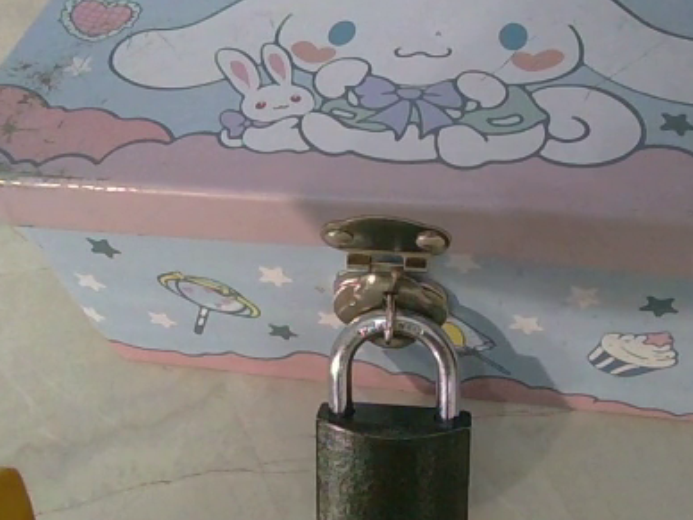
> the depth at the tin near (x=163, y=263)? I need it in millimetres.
146 mm
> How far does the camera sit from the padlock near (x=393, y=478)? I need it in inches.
5.6 in
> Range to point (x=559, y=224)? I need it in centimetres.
11.4 cm
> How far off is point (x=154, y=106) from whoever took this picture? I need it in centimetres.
13.6 cm
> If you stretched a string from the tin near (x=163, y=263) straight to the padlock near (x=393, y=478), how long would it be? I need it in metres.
0.064 m
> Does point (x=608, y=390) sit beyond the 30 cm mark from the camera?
No
